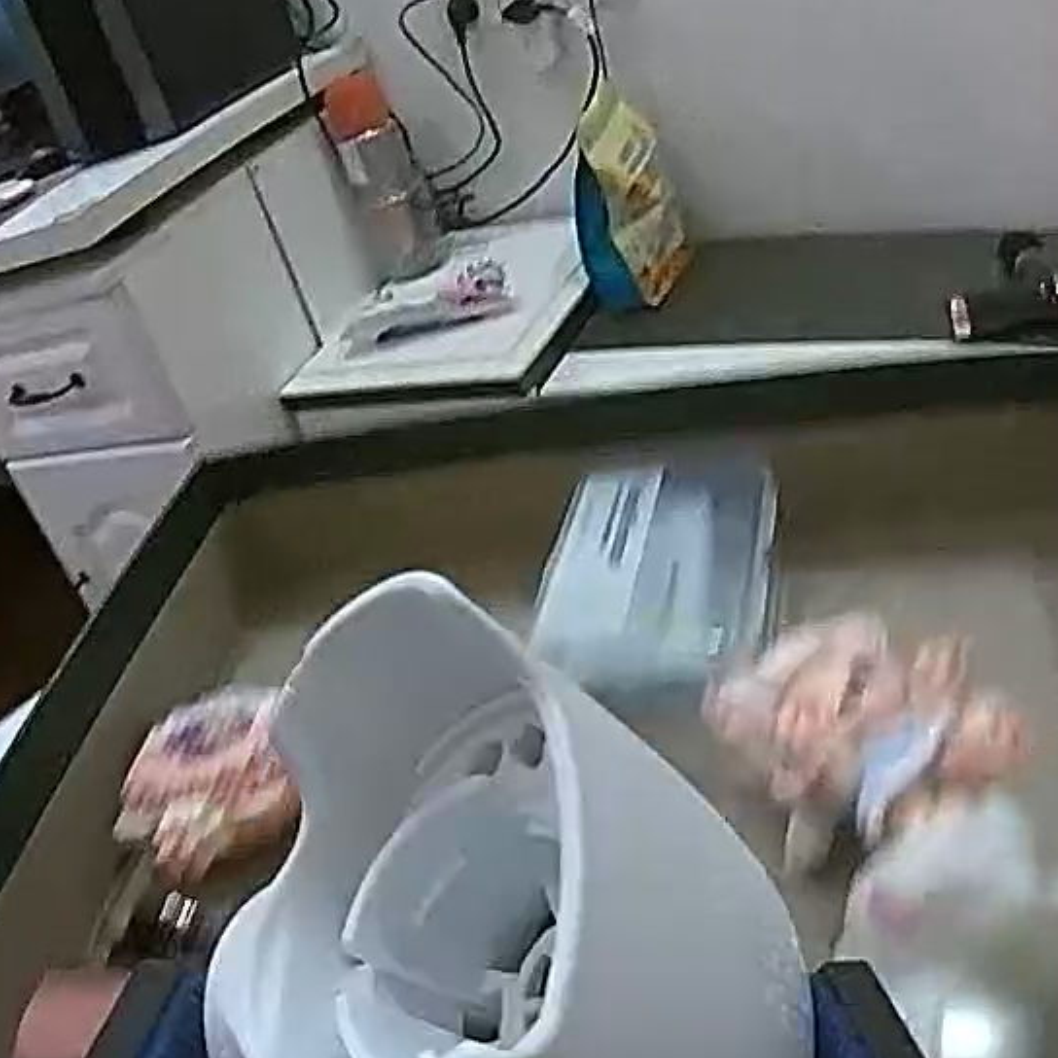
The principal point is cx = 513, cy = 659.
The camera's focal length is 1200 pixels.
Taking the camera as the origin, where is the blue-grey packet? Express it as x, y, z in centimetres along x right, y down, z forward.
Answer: (4.4, -3.5, 31.0)
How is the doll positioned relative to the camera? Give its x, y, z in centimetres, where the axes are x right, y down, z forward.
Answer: (7.9, 0.6, 23.9)
